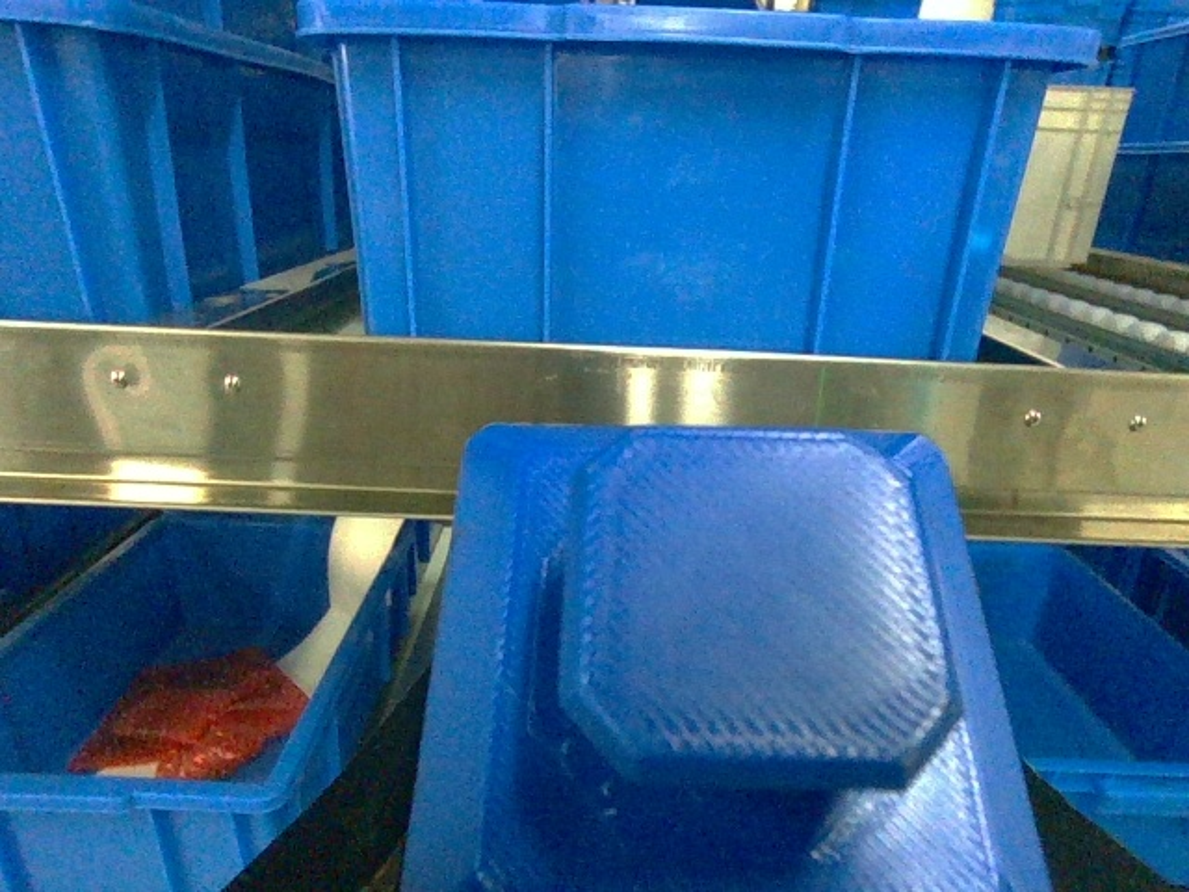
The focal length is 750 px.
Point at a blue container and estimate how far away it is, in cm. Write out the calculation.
Pixel: (587, 175)
Edge pixels: (349, 163), (1015, 191)
Size in the image = sqrt((1015 - 349)^2 + (191 - 163)^2) = 667 px
Actual size: about 31.1 cm
Distance from the camera = focal length * actual size / size in the image = 750 * 31.1 / 667 = 35.0 cm
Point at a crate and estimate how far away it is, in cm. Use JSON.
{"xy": [179, 584], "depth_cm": 101.3}
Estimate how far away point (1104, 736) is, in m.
0.926
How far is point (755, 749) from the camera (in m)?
0.057
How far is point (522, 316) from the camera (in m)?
0.368
